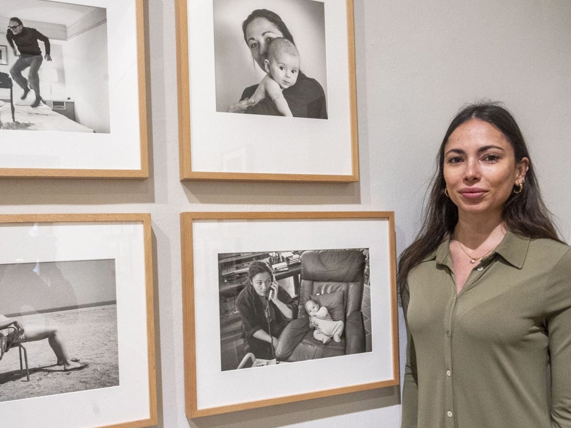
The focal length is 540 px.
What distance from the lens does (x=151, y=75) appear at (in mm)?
1066

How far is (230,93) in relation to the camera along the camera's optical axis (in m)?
1.10

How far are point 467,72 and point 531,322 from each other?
659mm

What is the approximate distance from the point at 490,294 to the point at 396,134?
0.44 m

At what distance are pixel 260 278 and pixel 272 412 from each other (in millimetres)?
290

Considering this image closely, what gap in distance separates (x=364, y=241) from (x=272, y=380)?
0.36 metres

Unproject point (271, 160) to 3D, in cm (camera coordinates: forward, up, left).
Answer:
(112, 11, 3)

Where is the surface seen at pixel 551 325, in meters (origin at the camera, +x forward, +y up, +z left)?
(1.02, -0.22, -0.52)

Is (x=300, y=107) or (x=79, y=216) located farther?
(x=300, y=107)

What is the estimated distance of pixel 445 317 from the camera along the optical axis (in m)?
1.09

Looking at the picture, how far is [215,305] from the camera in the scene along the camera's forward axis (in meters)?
1.08

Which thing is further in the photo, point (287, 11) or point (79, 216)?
point (287, 11)

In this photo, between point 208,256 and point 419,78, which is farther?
point 419,78

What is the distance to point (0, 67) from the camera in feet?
3.10

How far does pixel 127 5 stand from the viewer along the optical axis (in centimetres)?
102

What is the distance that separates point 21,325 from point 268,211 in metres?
0.50

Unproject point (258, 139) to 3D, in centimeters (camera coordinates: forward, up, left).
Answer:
(112, 15, 6)

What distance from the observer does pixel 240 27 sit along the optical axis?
111 centimetres

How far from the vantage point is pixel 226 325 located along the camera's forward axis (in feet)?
3.57

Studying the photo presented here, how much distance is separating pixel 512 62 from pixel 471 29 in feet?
0.50

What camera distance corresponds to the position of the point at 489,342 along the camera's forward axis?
1.03 metres
